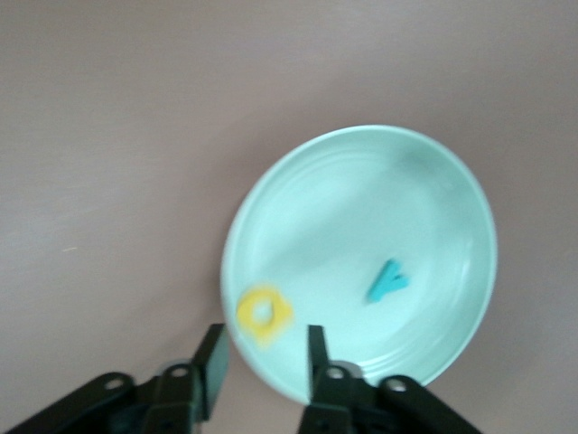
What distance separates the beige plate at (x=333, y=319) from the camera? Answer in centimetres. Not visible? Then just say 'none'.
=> none
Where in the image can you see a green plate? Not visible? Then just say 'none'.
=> (x=360, y=180)
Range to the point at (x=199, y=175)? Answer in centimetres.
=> 23.3
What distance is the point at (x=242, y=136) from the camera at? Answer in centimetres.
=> 23.5
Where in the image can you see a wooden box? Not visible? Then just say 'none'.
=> none
